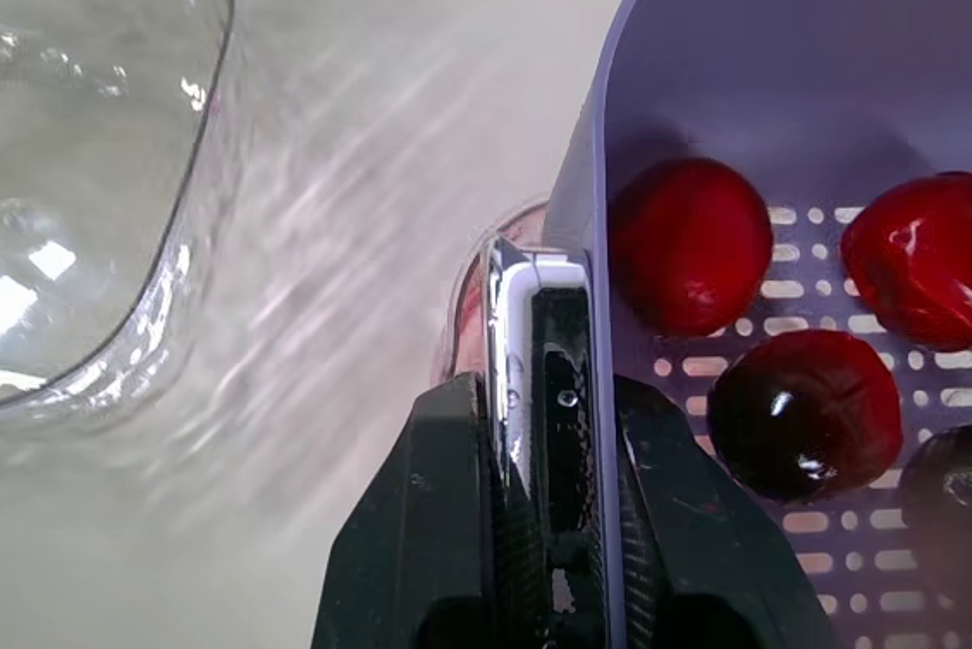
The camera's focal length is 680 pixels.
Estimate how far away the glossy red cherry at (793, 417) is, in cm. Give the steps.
Physical size ≈ 3.1 cm
Edge pixels: (712, 440), (895, 390)
Apparent size = sqrt((895 - 712)^2 + (440 - 390)^2) = 190 px
Depth = focal length * physical size / apparent size = 680 * 3.1 / 190 = 11.1 cm
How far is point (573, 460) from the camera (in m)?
0.069
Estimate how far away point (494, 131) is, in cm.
25.7
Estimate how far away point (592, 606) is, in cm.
6.6
